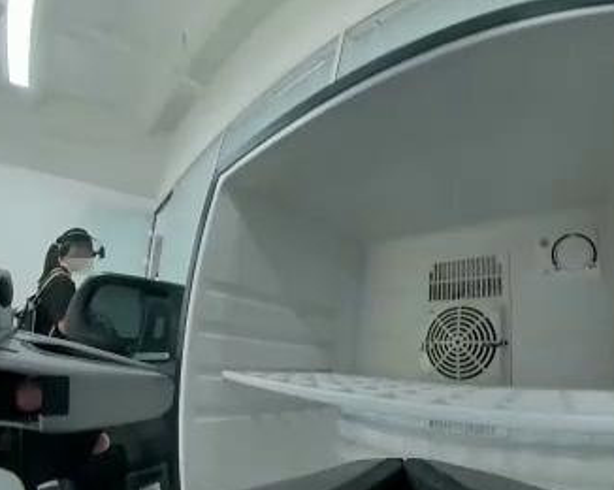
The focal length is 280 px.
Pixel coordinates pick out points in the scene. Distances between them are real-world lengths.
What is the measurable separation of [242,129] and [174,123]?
2.590 meters

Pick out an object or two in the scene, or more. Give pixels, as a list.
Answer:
- shelf (496, 404)

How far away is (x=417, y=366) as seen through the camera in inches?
11.22

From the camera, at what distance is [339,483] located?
0.068 metres

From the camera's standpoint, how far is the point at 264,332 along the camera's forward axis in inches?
12.17

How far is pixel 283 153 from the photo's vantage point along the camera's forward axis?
26.3cm

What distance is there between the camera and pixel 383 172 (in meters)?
0.258

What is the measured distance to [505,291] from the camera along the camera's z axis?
24.0 centimetres

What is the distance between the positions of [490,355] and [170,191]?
336.7 centimetres

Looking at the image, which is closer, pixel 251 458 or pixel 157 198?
pixel 251 458

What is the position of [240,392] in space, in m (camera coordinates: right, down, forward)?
(-0.075, 0.144, 0.272)

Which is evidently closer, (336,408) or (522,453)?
(522,453)

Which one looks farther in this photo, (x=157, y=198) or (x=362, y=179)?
(x=157, y=198)

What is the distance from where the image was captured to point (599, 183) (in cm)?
16.7

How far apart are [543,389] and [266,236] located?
0.331 m

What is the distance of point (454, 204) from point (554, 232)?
0.109 m

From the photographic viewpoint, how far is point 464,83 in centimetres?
15.5

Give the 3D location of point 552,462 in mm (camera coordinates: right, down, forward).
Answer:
(205, 183, 135)
